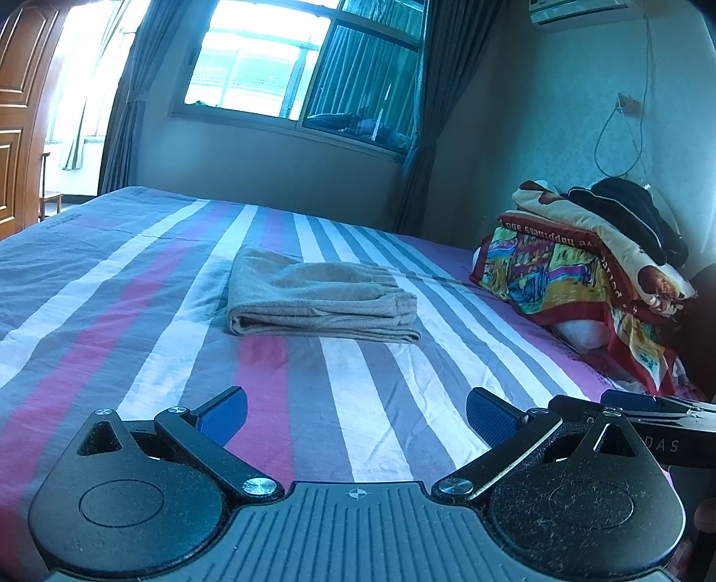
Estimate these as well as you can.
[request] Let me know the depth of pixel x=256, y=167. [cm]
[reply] The camera is 180.5 centimetres from pixel x=256, y=167.
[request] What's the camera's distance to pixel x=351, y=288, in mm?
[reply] Estimated at 579 millimetres.
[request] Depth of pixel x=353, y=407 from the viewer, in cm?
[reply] Looks like 36.5 centimetres.
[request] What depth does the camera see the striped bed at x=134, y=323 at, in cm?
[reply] 35.9 centimetres.
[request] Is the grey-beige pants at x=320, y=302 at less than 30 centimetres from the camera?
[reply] No.
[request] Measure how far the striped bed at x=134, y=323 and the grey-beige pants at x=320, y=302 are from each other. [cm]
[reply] About 26.8 centimetres, straight-line.
